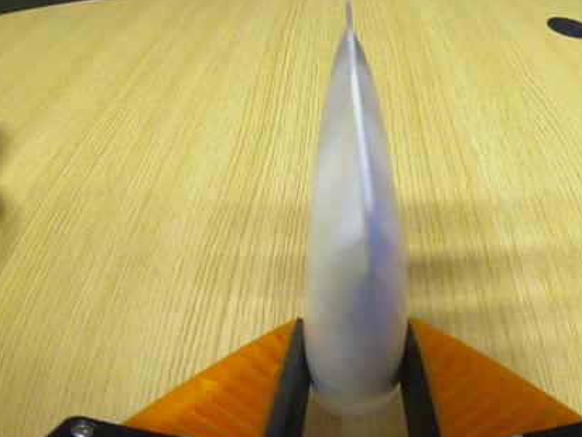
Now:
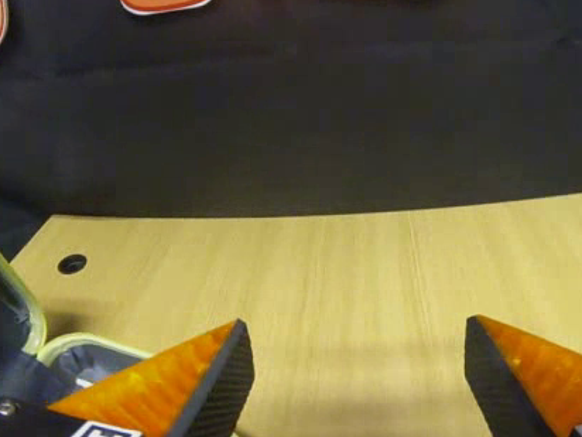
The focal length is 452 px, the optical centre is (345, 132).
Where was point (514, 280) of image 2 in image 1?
[411, 45]
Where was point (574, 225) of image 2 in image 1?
[504, 3]
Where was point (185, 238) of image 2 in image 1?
[57, 23]
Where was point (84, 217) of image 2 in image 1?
out of view
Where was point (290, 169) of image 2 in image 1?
out of view
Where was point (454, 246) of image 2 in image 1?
[342, 14]
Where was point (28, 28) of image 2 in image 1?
out of view
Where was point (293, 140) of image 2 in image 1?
out of view
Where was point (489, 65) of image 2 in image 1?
out of view
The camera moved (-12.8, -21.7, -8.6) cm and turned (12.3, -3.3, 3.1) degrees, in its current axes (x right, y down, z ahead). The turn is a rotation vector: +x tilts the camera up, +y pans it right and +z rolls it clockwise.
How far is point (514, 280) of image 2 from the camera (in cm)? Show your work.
Match in image 1: (411, 45)
Lens distortion: too large to triangulate
Estimated depth ≈ 51.0 cm
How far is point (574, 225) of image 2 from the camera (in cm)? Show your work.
Match in image 1: (504, 3)
Lens distortion: too large to triangulate
Estimated depth ≈ 58.1 cm
